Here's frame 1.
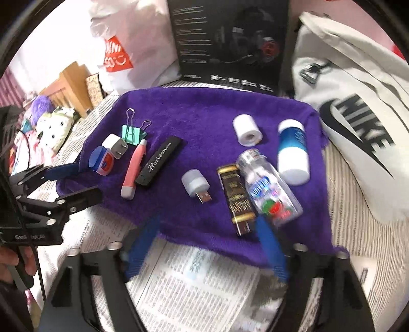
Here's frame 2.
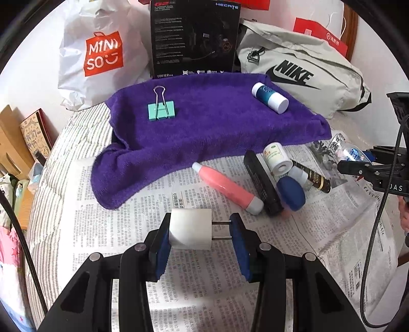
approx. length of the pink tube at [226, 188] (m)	0.09
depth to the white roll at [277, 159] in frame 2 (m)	0.16
